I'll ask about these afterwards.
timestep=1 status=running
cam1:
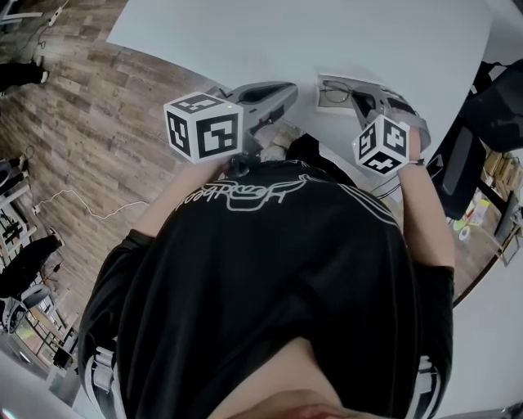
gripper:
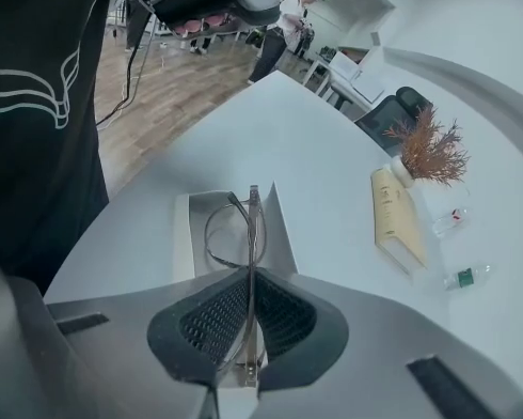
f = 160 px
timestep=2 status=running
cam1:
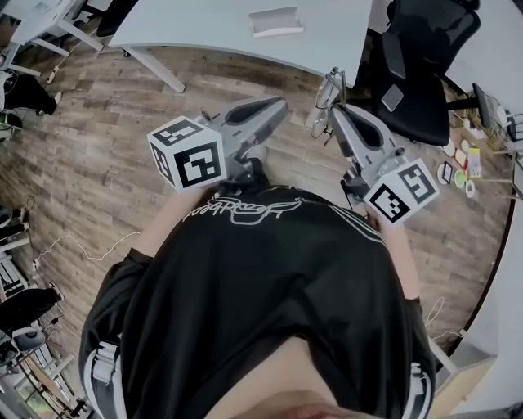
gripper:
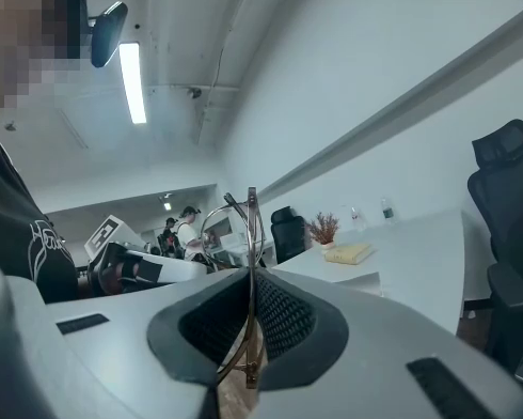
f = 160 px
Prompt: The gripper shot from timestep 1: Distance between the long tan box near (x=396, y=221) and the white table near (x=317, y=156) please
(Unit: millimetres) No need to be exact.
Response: approx. 196 millimeters

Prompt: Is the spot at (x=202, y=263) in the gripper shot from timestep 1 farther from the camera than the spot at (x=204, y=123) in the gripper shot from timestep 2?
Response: no

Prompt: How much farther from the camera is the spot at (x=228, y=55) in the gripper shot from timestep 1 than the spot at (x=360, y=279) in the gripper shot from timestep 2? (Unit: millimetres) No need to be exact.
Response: 1757 millimeters

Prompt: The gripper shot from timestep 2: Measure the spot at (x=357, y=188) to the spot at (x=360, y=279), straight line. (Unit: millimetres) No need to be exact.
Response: approx. 928 millimeters

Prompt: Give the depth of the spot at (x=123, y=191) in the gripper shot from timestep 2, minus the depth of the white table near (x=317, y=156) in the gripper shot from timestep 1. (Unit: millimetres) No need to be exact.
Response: 2041 millimeters

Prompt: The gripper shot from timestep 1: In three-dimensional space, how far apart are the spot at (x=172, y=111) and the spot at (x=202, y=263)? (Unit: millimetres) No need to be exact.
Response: approx. 1551 millimeters

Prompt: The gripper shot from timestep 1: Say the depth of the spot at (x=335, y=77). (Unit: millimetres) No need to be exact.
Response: approx. 1256 millimeters

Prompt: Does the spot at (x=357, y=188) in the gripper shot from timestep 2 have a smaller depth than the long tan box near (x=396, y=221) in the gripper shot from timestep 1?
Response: no

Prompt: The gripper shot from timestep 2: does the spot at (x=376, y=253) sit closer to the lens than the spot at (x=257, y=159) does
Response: yes

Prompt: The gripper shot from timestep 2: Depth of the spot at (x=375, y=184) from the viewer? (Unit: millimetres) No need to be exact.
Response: approx. 1038 millimeters

